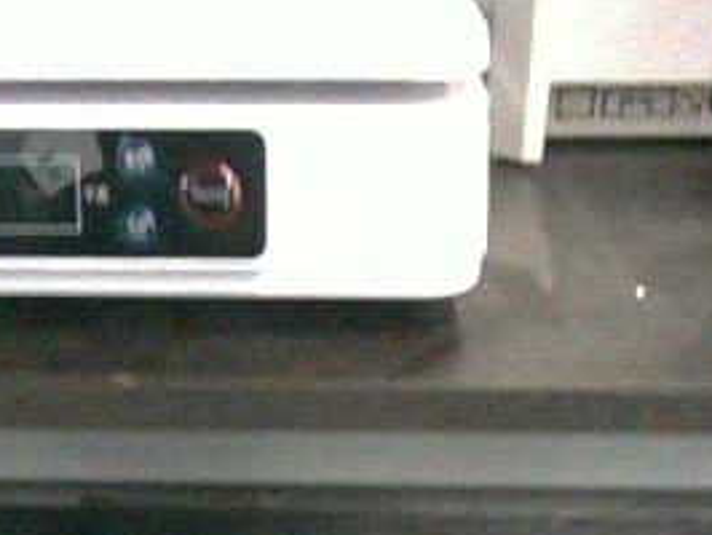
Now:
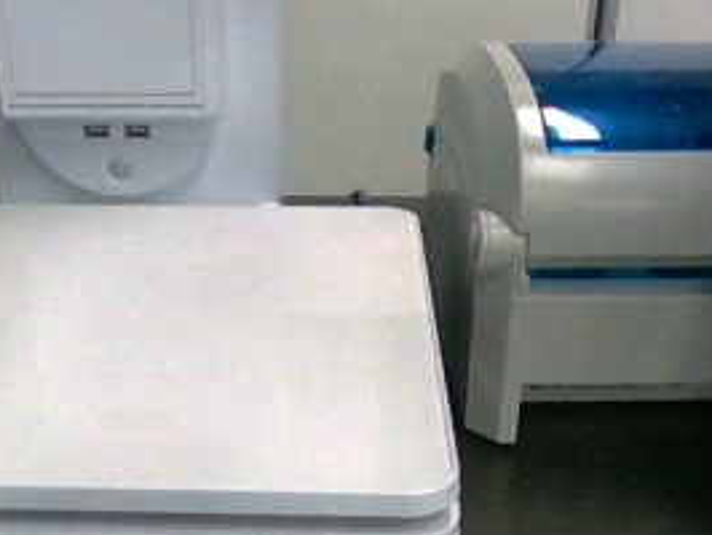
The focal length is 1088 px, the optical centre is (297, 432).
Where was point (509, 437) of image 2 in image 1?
[535, 155]
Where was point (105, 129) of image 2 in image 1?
out of view
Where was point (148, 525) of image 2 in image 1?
[101, 98]
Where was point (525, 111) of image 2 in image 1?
out of view
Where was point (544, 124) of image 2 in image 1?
out of view
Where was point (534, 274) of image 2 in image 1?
out of view
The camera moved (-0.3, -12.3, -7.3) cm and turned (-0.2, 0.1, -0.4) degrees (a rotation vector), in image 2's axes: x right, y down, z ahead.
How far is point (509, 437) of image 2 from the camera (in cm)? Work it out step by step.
Match in image 1: (535, 155)
Lens distortion: small
Corrected for the turn = (535, 155) rotated by (0.2, -0.1, 0.4) degrees = (535, 153)
Disparity in y = 153 - 437 = -284 px
Pixels from centre = 153 - 432 = -279 px
Depth = (focal length * move down - pixels from centre * move ahead) / disparity = (1088 * (-12.3) - (-279) * (-7.3)) / (-284) = (-13382.4 - 2036.7) / (-284) = -15419.1 / (-284) = 54.3 cm
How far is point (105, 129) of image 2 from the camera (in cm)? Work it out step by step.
Match in image 1: out of view, so can't triangulate
Depth: about 64.0 cm
